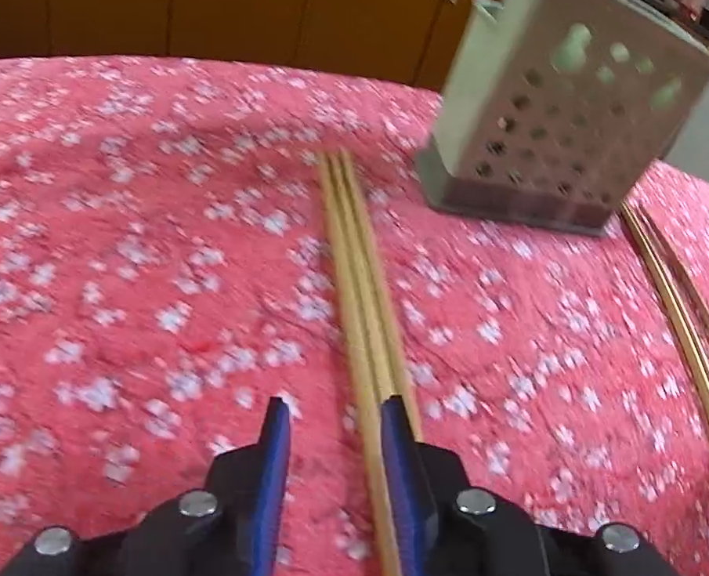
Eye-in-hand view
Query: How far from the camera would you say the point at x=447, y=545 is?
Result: around 7.0 cm
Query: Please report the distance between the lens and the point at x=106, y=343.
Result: around 15.6 cm
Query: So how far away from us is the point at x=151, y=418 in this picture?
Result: around 14.4 cm
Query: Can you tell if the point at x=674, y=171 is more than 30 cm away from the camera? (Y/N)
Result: Y
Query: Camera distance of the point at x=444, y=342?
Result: around 19.5 cm
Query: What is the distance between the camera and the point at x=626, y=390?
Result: around 20.2 cm
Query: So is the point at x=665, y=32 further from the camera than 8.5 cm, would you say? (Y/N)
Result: Y
